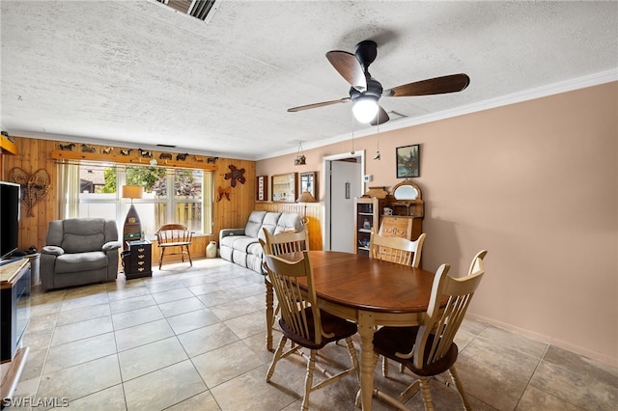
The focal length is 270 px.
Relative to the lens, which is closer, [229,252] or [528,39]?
[528,39]

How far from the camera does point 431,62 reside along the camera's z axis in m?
2.12

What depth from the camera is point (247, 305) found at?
11.0ft

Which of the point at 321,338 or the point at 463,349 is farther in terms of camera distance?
the point at 463,349

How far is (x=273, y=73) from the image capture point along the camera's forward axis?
232 centimetres

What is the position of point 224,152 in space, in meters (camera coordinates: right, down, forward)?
(-1.92, -1.20, 6.17)

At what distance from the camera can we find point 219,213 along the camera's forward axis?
6.34 m

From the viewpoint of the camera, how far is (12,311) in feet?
5.91

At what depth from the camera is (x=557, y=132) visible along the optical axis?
248cm

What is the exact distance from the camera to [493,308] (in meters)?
2.89

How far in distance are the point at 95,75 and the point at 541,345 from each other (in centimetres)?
468

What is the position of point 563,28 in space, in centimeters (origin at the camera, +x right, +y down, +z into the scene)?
(160, -111, 170)

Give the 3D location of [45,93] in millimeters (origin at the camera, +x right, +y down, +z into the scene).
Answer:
(-2645, -1131, 2723)

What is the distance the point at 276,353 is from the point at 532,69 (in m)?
3.03

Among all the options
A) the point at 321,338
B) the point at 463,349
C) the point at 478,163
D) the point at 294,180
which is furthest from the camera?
the point at 294,180

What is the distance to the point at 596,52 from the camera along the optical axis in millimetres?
1963

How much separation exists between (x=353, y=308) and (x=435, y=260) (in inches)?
89.0

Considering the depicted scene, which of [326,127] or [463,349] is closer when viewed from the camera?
[463,349]

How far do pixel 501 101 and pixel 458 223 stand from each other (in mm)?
1339

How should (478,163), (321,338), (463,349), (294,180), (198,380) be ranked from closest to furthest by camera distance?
1. (321,338)
2. (198,380)
3. (463,349)
4. (478,163)
5. (294,180)

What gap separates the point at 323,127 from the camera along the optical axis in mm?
4055

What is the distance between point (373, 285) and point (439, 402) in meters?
0.92

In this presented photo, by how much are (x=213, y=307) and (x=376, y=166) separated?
2.89 meters
